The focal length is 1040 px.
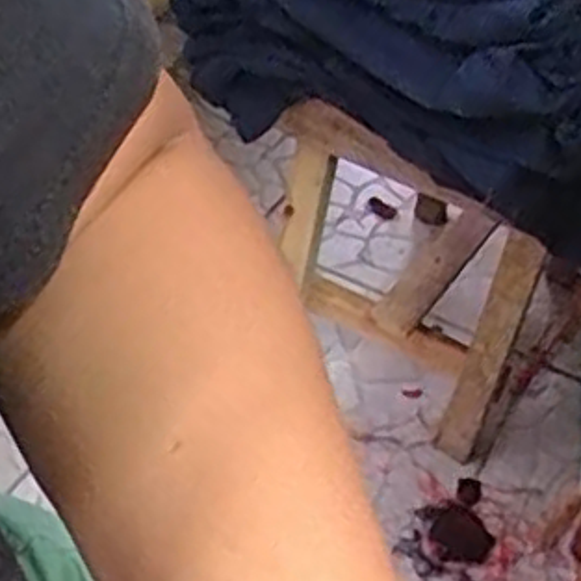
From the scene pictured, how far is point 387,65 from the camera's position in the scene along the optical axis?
2.644 feet

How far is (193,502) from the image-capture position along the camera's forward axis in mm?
205

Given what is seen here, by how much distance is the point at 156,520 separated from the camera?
0.207m

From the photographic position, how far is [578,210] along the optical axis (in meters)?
0.751

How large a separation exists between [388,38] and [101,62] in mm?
600

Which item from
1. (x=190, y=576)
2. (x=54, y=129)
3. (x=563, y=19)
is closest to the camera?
(x=190, y=576)

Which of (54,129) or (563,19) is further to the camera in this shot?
(563,19)

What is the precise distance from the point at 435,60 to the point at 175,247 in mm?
571

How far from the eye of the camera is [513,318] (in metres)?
1.066

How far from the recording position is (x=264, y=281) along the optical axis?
25.9 cm

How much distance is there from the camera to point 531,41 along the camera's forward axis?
721 mm

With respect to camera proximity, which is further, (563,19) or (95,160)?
(563,19)

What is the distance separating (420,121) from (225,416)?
618 mm

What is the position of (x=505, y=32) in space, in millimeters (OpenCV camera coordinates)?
(155, -186, 736)

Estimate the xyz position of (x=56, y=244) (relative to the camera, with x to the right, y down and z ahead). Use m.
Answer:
(-0.053, -0.011, 0.234)

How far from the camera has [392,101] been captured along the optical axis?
81.7 cm

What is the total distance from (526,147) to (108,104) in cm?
55.5

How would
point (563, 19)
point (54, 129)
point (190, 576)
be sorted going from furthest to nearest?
point (563, 19), point (54, 129), point (190, 576)

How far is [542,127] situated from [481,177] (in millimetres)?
83

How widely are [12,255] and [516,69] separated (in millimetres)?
572

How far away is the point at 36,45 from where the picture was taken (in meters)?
0.219

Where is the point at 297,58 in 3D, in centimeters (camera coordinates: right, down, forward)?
(0.7, -20.0, 88.5)
